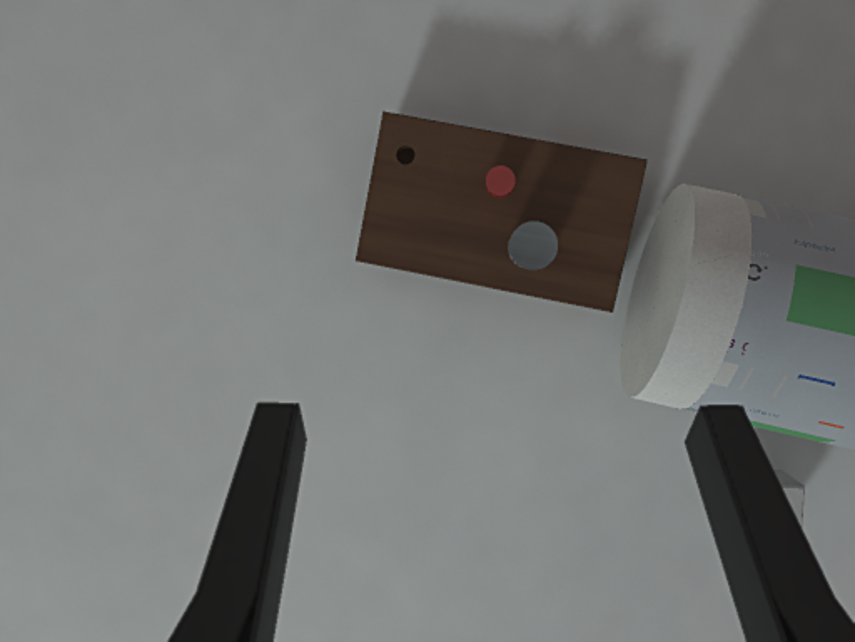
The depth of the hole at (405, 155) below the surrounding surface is 0.5 cm.
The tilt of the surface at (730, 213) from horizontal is 50°.
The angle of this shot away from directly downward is 7°.
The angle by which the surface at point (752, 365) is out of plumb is 66°.
